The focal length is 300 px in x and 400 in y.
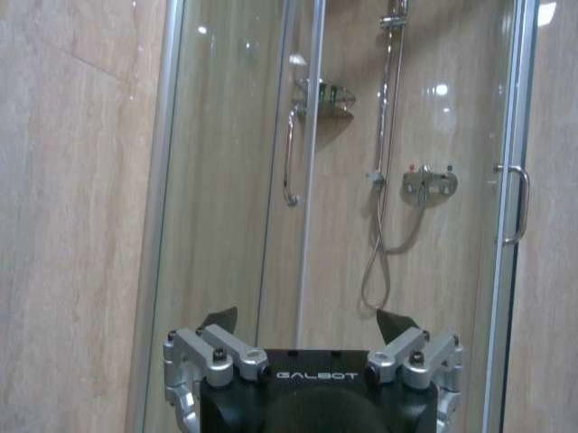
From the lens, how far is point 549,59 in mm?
1085

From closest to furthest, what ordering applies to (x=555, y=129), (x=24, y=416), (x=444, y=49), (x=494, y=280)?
1. (x=24, y=416)
2. (x=494, y=280)
3. (x=555, y=129)
4. (x=444, y=49)

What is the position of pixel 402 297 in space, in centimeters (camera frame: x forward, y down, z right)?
(127.1, 25.5, 47.0)

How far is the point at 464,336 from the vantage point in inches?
43.32

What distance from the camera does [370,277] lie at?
1340 mm

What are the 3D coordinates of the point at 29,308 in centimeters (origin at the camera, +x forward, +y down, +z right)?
(61.6, 14.2, -55.8)

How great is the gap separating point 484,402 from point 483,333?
126 millimetres

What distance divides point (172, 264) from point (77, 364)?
27.6cm

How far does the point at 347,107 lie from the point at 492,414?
107.4 centimetres

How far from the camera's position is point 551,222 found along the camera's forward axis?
1.05 m

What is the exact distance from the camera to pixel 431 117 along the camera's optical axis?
4.203ft

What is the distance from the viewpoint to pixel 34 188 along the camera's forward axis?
0.61 m

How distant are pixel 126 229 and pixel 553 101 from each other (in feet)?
4.78

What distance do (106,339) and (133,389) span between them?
5.19 inches

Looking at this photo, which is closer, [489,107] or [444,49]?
[489,107]

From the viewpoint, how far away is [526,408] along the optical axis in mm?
1041

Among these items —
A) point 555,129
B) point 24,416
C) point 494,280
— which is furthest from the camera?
point 555,129

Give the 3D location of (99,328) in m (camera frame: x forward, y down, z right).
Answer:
(0.732, 0.208, -0.486)

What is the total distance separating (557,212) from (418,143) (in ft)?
1.70

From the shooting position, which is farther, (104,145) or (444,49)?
(444,49)

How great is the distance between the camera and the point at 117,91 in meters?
0.74

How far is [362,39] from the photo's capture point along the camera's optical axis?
1.45 meters

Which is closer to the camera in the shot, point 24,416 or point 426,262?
point 24,416
